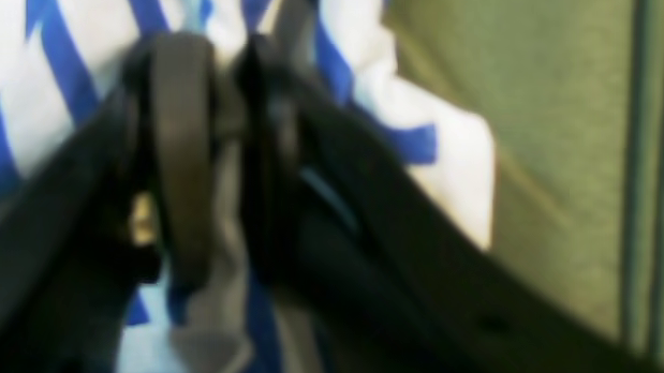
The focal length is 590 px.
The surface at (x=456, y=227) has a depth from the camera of 2.9 in.
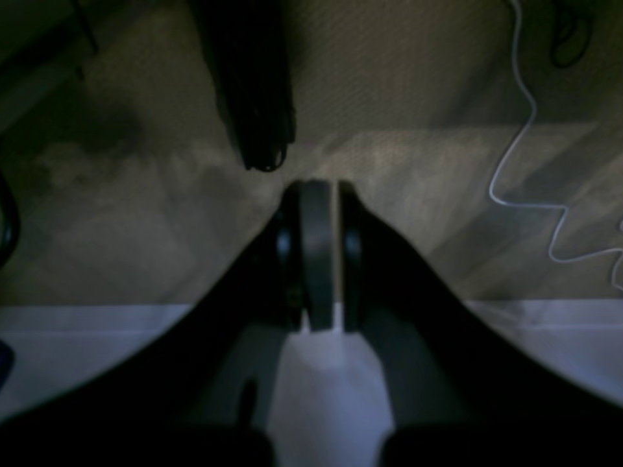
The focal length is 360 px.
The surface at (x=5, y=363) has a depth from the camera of 4.8 in.
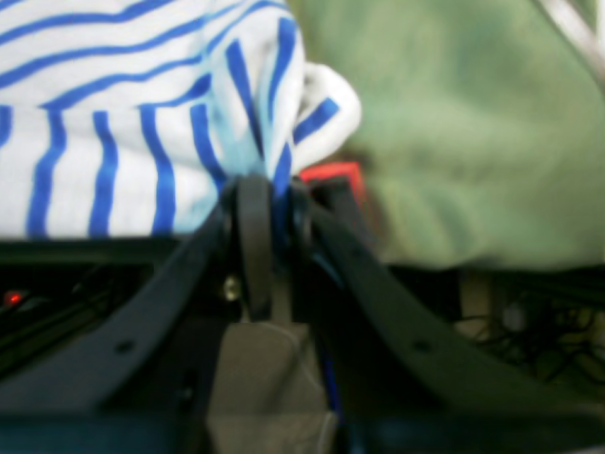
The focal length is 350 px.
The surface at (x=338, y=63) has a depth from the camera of 6.5 in.
